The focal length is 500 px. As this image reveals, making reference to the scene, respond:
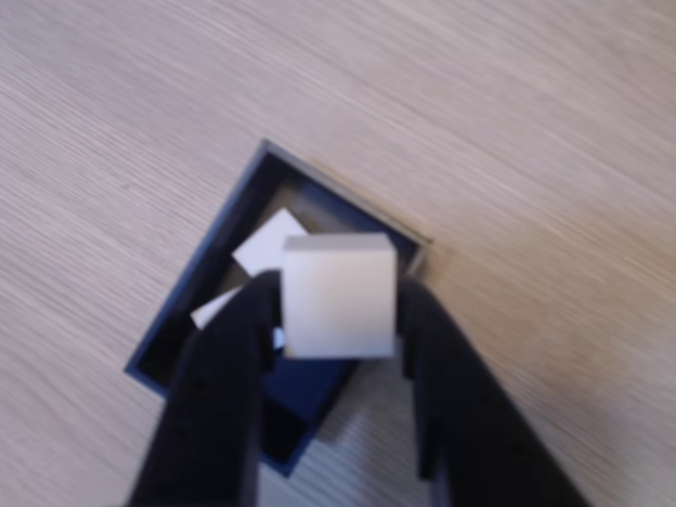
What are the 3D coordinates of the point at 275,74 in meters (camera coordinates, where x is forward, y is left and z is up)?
(0.169, 0.022, 0.065)

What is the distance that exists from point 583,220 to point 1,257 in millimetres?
232

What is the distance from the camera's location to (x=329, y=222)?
16.8 cm

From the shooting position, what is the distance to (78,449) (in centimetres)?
17.2

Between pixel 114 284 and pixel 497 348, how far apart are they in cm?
14.2

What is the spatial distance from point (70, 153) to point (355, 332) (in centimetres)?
13.4

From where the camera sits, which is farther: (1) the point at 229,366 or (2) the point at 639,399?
(2) the point at 639,399

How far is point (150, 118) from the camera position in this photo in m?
0.17

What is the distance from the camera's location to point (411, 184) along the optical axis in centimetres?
16.7

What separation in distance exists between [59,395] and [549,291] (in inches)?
7.72

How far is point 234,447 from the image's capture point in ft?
0.24

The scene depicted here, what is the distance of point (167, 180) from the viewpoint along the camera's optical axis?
0.556ft

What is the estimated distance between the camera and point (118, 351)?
0.17 meters

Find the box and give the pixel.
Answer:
(169, 341)

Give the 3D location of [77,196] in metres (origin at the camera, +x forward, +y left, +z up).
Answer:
(0.170, 0.101, 0.022)

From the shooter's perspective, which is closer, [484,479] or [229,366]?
[484,479]

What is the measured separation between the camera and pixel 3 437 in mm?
172

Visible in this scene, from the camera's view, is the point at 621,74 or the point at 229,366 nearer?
the point at 229,366
